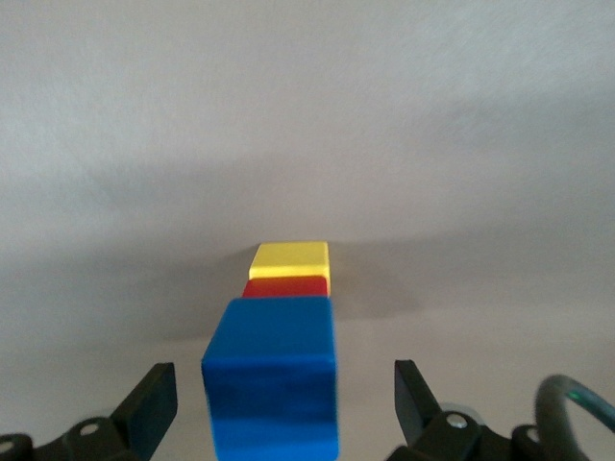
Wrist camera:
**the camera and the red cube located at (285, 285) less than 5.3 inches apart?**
no

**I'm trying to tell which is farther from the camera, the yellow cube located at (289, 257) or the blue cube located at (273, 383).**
My answer is the yellow cube.

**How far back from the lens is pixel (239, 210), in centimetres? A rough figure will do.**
Somewhere near 27 centimetres.

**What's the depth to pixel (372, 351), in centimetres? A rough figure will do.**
Its depth is about 30 centimetres.

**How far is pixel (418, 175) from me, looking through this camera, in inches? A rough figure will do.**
Depth: 10 inches.

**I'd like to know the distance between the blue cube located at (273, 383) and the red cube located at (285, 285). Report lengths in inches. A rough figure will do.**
roughly 3 inches

